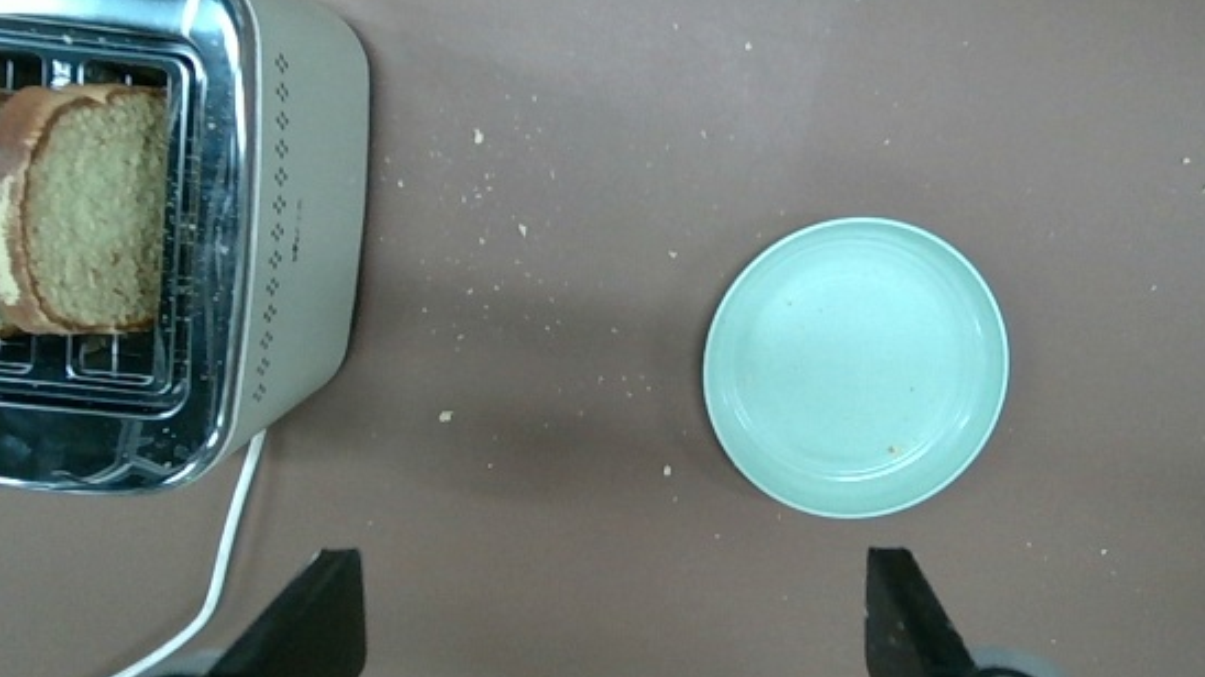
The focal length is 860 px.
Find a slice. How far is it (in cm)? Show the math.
Pixel: (75, 168)
Opposite edges: (74, 86), (74, 333)
Size in pixels = 333 - 86 = 247 px
Actual size ≈ 10.0 cm
Depth = focal length · actual size / size in pixels = 860 · 10.0 / 247 = 34.8 cm
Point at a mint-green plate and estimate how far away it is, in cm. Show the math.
Pixel: (856, 357)
Opposite edges: (704, 368), (1008, 368)
Size in pixels = 1008 - 704 = 304 px
Actual size ≈ 19.9 cm
Depth = focal length · actual size / size in pixels = 860 · 19.9 / 304 = 56.3 cm
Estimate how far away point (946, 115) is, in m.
0.56
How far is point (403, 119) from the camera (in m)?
0.54
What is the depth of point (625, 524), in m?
0.58
